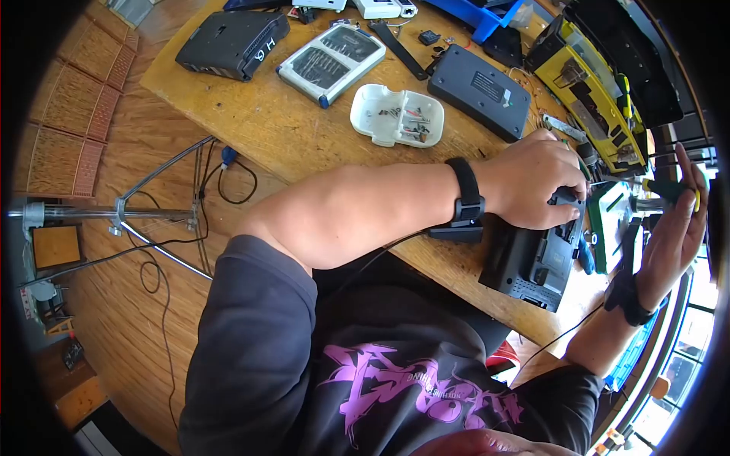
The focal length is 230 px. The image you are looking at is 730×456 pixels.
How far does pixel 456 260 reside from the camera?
316mm

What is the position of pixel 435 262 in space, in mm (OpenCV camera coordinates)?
(95, 43, 313)

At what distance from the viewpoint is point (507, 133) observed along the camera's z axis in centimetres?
29.0

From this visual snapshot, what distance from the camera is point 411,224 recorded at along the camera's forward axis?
24.4 centimetres

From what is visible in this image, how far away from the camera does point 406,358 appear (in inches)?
10.96

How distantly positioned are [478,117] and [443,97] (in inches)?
2.37

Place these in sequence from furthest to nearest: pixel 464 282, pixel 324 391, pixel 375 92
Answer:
pixel 464 282 → pixel 375 92 → pixel 324 391

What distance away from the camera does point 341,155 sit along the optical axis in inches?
11.96

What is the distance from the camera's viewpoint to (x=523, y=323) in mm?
324

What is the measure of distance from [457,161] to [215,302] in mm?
282

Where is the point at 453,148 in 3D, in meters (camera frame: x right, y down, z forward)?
(0.125, -0.120, 0.308)

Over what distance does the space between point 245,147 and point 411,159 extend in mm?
241

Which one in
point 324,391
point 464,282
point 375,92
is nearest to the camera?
point 324,391

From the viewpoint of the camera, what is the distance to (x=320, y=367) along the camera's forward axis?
8.79 inches

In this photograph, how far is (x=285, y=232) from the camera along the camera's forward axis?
23.1 cm

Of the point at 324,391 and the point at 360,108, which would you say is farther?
the point at 360,108

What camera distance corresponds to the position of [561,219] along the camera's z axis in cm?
19.7

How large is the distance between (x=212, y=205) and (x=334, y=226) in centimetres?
108.9

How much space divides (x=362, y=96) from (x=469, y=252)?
0.27 m

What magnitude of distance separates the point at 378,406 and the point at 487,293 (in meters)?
0.23

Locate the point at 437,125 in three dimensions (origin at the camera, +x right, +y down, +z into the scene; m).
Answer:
(0.096, -0.143, 0.284)
